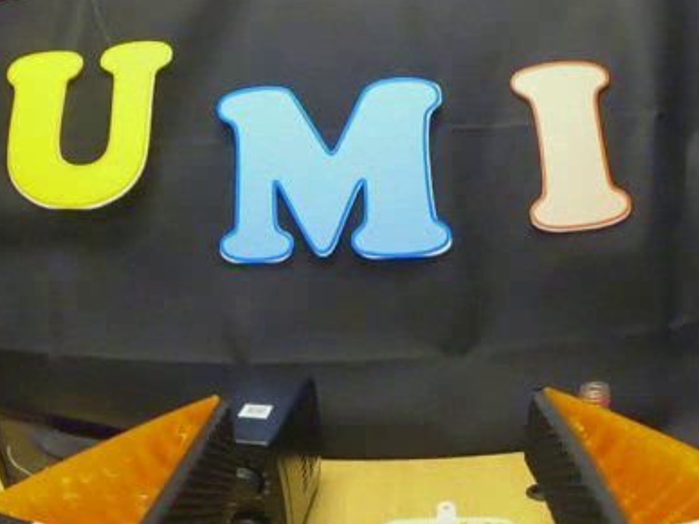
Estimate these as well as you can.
what is distance of the oven at column 267, row 485 to the camera
I need it in cm. Round it. Digits only.
=> 48
what is distance of the spot at pixel column 242, row 245 to the camera
I need it in cm. Round it. Digits only.
=> 84
what is distance of the spot at pixel column 418, row 87 to the camera
I need it in cm. Round it. Digits only.
=> 86
what is distance of the spot at pixel column 566, row 236 to the camera
I need it in cm. Round it. Digits only.
=> 84
what is distance of the spot at pixel column 532, row 98 to the camera
I need it in cm. Round it. Digits only.
=> 86
what is distance of the spot at pixel column 161, row 260 to the camera
I need it in cm. Round it. Digits only.
=> 84
how far away is the spot at pixel column 451, row 505 from the camera in this shot
I need it in cm. Round it. Digits only.
=> 59
